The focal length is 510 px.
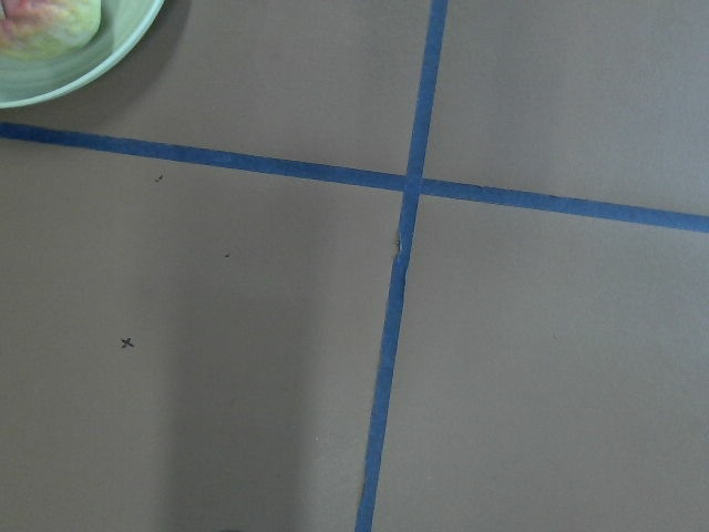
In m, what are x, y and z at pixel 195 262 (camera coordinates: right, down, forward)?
(-0.103, -0.001, 0.328)

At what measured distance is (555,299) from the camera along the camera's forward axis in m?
0.325

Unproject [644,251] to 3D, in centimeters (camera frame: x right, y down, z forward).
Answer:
(18.2, -0.8, 32.3)

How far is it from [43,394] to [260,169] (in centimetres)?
20.3

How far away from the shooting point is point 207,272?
32.8 cm

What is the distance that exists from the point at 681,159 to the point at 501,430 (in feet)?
0.676

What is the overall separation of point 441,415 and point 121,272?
0.737 feet

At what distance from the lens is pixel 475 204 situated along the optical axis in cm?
32.5

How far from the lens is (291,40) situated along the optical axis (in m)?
0.324

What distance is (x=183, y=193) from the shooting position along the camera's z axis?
327 mm

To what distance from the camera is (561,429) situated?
326mm

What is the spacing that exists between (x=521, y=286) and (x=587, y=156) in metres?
0.092

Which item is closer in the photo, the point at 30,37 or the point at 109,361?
the point at 30,37

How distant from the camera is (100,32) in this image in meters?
0.312

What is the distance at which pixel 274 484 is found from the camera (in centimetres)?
33.0

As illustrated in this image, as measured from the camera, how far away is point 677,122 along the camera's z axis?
12.66 inches

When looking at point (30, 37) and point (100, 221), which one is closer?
point (30, 37)

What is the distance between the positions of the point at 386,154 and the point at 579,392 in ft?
0.640

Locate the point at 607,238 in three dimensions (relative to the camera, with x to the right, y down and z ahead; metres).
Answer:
(0.159, -0.016, 0.324)

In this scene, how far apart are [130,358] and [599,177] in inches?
12.63

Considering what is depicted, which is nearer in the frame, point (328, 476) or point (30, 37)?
point (30, 37)
